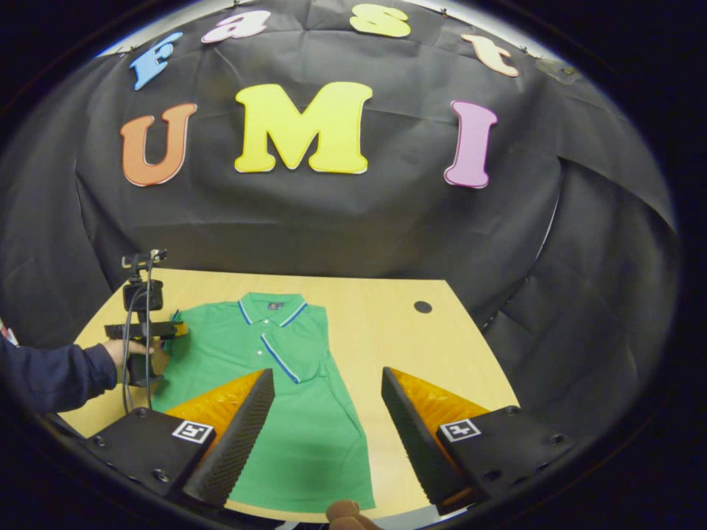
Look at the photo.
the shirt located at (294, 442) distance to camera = 26.6 centimeters
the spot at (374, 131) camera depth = 52.9 centimeters
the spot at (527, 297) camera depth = 77.5 centimeters
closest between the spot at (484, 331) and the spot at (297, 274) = The spot at (297, 274)
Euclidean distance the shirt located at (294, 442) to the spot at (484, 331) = 102.8 centimeters
